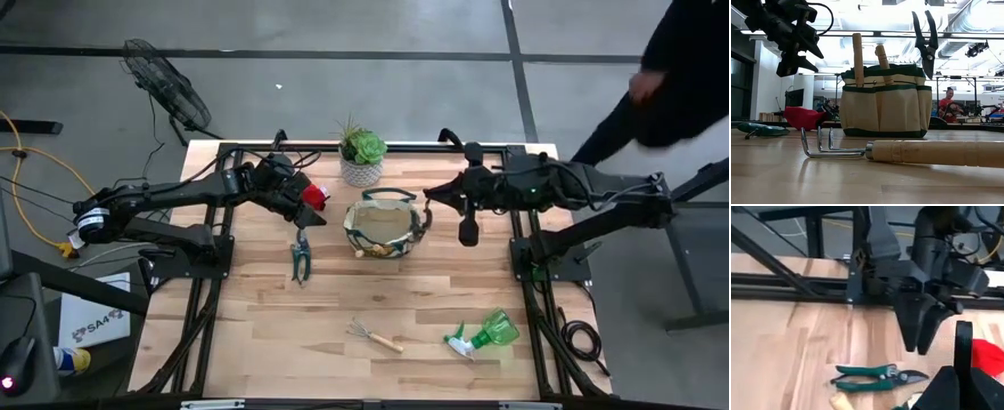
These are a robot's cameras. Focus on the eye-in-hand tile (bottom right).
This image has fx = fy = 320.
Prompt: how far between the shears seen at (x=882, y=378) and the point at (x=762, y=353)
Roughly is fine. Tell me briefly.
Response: Around 230 millimeters.

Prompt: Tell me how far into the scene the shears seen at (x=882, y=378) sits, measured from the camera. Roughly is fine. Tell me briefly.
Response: Approximately 578 millimeters.

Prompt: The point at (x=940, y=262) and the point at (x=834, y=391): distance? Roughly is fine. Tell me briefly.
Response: Around 298 millimeters, point to point.

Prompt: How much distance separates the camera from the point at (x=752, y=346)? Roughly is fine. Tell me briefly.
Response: Maybe 649 millimeters.

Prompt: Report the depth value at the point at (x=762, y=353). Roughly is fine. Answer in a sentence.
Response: It's roughly 636 millimeters from the lens.

